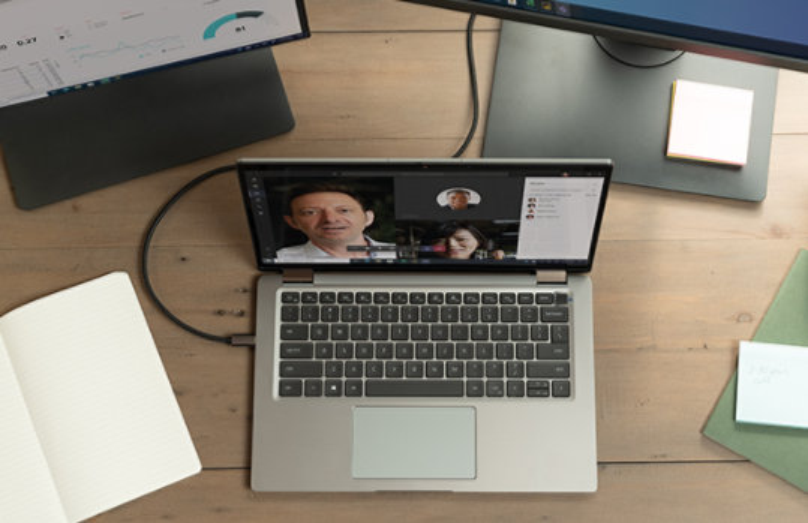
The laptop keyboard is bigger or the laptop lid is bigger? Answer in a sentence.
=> The laptop lid is the bigger object.
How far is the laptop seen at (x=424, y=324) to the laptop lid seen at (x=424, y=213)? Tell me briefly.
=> Around 10.8 centimeters, point to point.
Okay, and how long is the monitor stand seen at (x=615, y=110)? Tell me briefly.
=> around 26.6 centimeters
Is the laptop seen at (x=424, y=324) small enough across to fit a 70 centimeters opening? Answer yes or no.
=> Yes.
